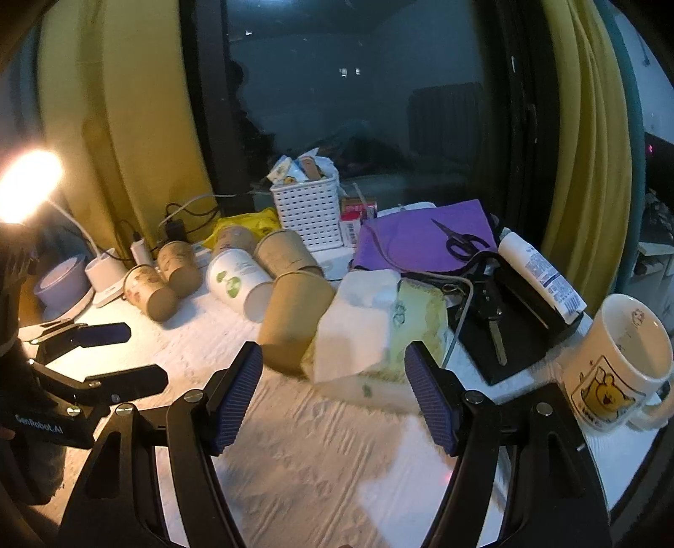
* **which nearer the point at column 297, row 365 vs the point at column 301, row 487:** the point at column 301, row 487
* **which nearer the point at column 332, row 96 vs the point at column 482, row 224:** the point at column 482, row 224
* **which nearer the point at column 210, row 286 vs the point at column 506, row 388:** the point at column 506, row 388
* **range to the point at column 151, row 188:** 38.3 cm
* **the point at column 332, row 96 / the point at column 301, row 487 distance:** 63.6 cm
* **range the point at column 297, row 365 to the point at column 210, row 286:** 16.7 cm
